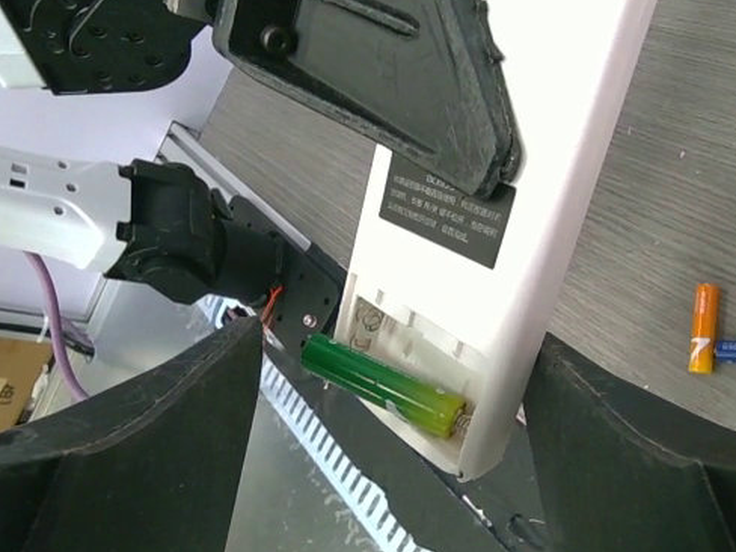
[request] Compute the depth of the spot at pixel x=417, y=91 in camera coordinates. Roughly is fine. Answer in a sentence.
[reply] I'd say 12 centimetres.
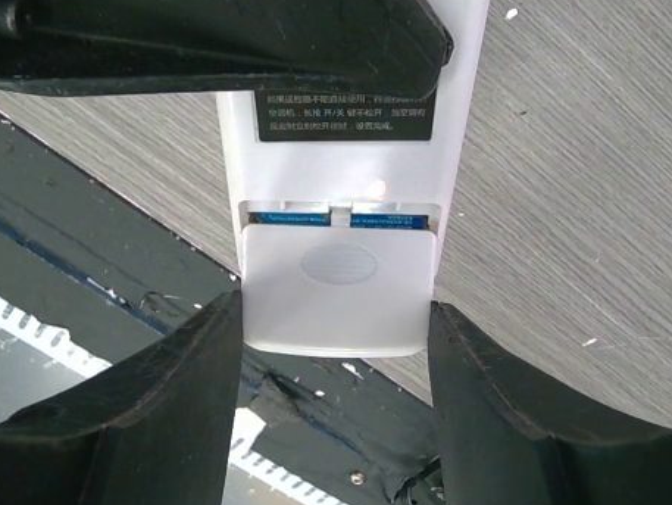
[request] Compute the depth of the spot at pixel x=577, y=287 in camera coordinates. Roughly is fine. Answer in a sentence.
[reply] I'd say 31 centimetres.
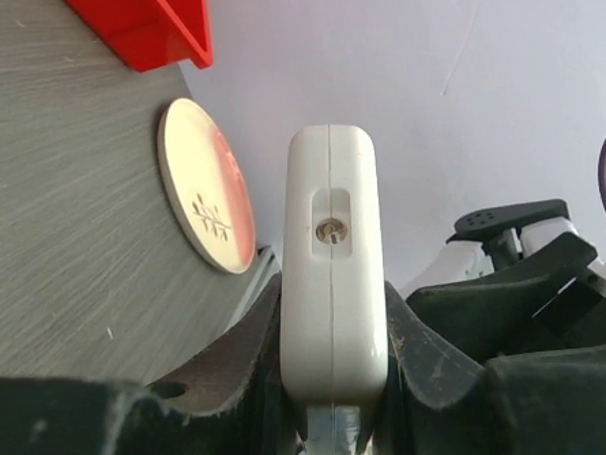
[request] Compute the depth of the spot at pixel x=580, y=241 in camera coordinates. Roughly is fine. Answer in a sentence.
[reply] I'd say 29 centimetres.
